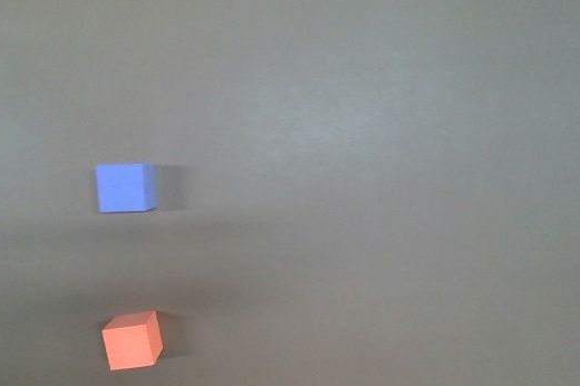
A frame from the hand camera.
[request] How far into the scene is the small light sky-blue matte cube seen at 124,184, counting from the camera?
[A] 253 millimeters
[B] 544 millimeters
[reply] B
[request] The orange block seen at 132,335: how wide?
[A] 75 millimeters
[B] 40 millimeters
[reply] A
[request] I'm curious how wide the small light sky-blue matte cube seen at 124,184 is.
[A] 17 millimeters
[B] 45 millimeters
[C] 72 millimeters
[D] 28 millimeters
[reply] C
